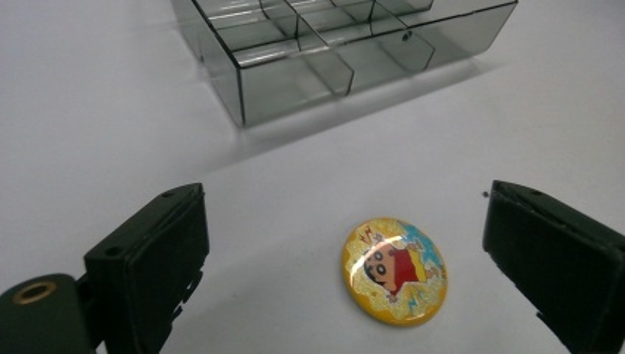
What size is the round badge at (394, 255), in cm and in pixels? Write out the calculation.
True size ≈ 4.4 cm
Edge pixels: (394, 219), (394, 323)
Size in the image = 323 − 219 = 104 px
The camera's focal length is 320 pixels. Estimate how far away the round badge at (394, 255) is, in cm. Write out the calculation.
Depth = focal length × true size / size in the image = 320 × 4.4 / 104 = 13.5 cm
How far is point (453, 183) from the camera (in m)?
0.164
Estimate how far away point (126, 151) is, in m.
0.155
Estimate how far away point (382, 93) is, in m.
0.200
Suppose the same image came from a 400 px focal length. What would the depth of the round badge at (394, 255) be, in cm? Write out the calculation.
Depth = focal length × true size / size in the image = 400 × 4.4 / 104 = 16.9 cm
